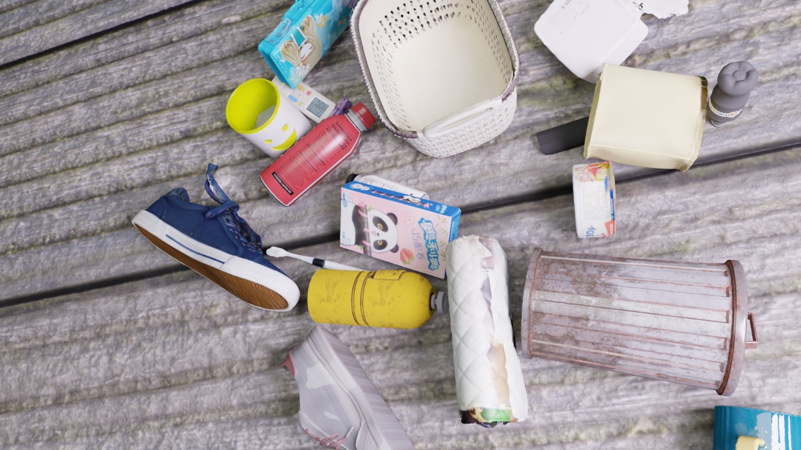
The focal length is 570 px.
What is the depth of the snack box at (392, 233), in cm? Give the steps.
Edge pixels: (341, 202), (456, 238)
Actual size ≈ 15.3 cm
Size in the image = √((456 - 341)² + (238 - 202)²) = 121 px
Depth = focal length × actual size / size in the image = 570 × 15.3 / 121 = 72.1 cm
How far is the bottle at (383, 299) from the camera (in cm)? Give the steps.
Edge pixels: (307, 294), (443, 302)
Actual size ≈ 16.8 cm
Size in the image = √((443 - 307)² + (302 - 294)²) = 136 px
Depth = focal length × actual size / size in the image = 570 × 16.8 / 136 = 70.4 cm
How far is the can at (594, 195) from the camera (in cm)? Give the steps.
Edge pixels: (592, 162), (596, 237)
Actual size ≈ 8.5 cm
Size in the image = √((596 - 592)² + (237 - 162)²) = 75 px
Depth = focal length × actual size / size in the image = 570 × 8.5 / 75 = 64.6 cm
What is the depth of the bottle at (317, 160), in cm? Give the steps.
Edge pixels: (269, 193), (368, 110)
Actual size ≈ 18.0 cm
Size in the image = √((368 - 269)² + (193 - 110)²) = 129 px
Depth = focal length × actual size / size in the image = 570 × 18.0 / 129 = 79.5 cm
